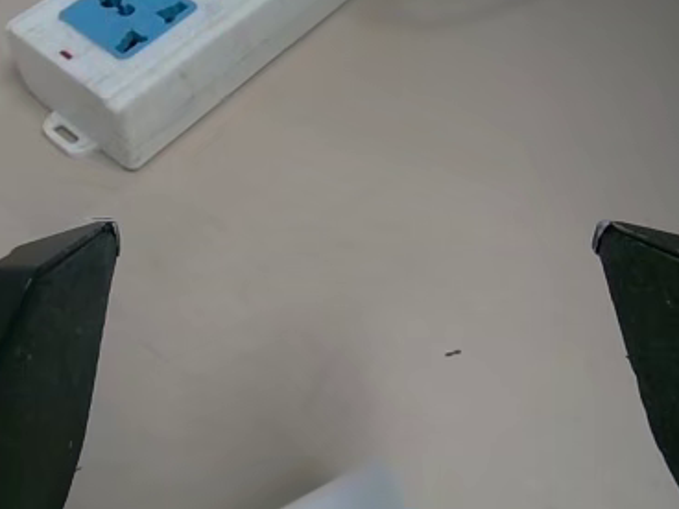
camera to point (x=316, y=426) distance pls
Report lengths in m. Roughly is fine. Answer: 0.19 metres
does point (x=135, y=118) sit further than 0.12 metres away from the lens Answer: Yes
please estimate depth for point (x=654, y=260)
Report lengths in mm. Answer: 92 millimetres
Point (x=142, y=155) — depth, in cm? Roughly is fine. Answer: 23 centimetres
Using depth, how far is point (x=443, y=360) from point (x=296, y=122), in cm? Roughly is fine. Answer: 10 centimetres
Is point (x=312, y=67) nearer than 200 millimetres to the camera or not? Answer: No
